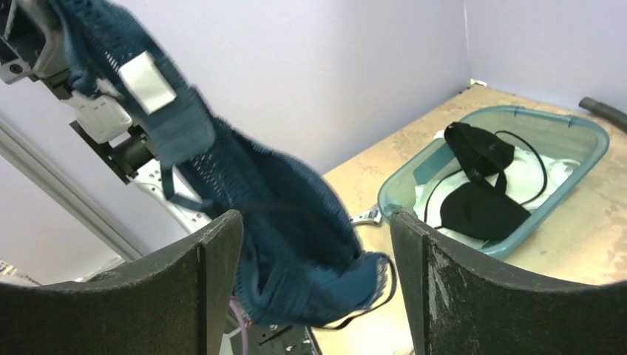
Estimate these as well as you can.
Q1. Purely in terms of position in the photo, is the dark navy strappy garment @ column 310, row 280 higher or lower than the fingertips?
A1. lower

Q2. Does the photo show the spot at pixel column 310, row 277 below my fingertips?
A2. yes

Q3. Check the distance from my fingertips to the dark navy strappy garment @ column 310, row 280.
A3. 78 millimeters

